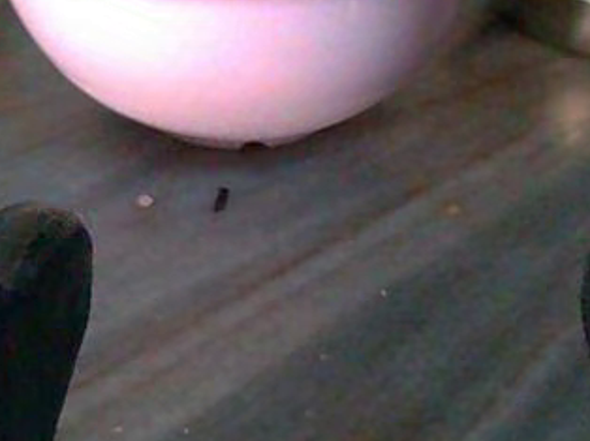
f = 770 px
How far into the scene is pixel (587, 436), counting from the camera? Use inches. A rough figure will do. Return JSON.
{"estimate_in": 6}
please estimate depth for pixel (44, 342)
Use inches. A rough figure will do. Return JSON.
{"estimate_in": 3}
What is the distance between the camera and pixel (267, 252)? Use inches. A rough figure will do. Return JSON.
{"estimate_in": 8}
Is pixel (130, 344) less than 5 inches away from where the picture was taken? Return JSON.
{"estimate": false}
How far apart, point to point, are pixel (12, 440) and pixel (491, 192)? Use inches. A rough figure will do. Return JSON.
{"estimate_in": 7}
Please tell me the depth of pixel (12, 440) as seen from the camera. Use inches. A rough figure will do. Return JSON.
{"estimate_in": 3}
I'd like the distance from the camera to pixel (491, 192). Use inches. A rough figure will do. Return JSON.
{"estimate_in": 9}
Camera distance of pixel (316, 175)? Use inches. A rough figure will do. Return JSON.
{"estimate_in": 9}
